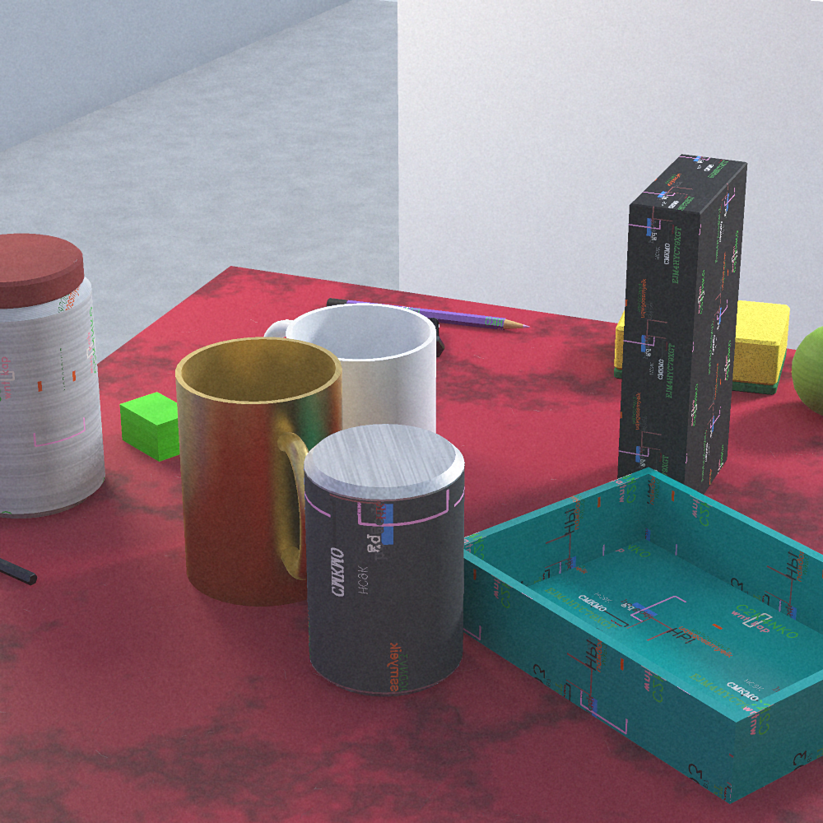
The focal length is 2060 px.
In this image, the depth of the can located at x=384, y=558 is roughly 93 centimeters.
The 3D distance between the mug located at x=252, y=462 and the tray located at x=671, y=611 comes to 22 centimeters.
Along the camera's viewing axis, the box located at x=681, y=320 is 106 centimeters out.
